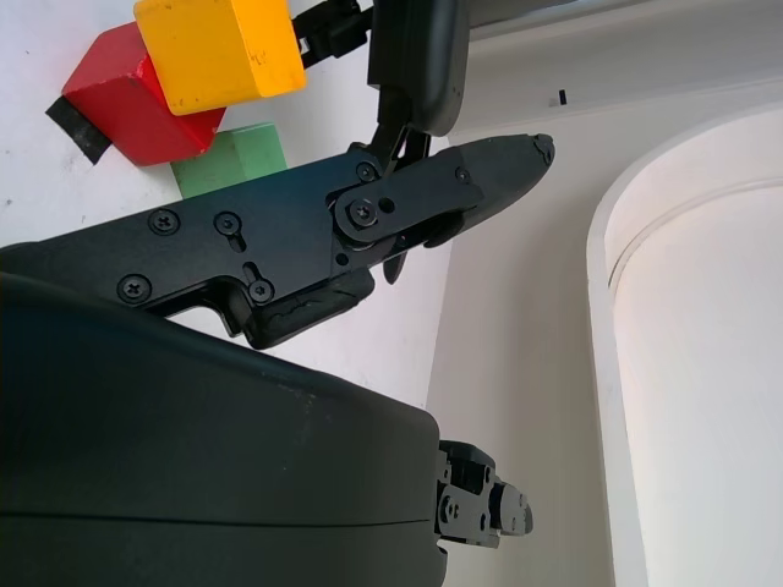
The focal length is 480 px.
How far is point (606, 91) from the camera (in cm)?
106.5
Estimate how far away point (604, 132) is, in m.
0.981
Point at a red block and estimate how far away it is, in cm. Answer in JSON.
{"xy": [113, 86], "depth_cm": 21.5}
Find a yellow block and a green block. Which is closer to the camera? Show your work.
Yellow block: at (222, 54), depth: about 20.5 cm
Green block: at (246, 153), depth: about 28.6 cm
Compare the depths: 20.5 < 28.6
Answer: yellow block
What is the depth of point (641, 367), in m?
0.667
